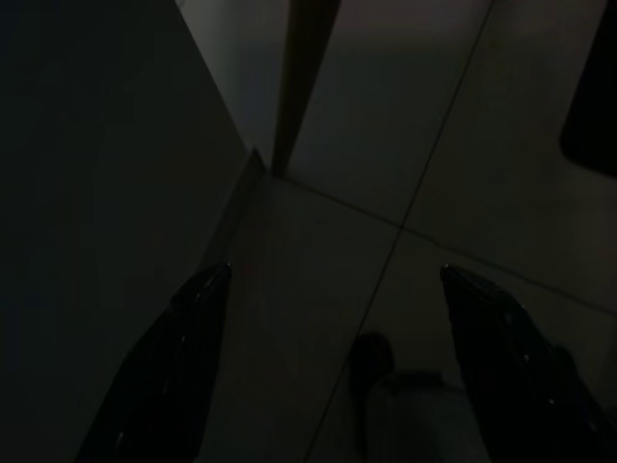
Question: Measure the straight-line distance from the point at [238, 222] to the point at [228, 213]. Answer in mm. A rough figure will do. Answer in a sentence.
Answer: distance from the point at [238, 222] to the point at [228, 213] is roughly 58 millimeters

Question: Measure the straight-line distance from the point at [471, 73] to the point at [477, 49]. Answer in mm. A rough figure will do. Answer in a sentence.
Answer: distance from the point at [471, 73] to the point at [477, 49] is roughly 59 millimeters

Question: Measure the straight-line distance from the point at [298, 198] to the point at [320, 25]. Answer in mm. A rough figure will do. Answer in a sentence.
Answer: distance from the point at [298, 198] to the point at [320, 25] is roughly 377 millimeters

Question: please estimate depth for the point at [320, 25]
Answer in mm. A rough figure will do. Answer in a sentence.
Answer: From where the picture was taken, the point at [320, 25] is about 390 millimeters away.

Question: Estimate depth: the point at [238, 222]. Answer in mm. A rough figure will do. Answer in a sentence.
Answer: Along the camera's viewing axis, the point at [238, 222] is 737 millimeters out.

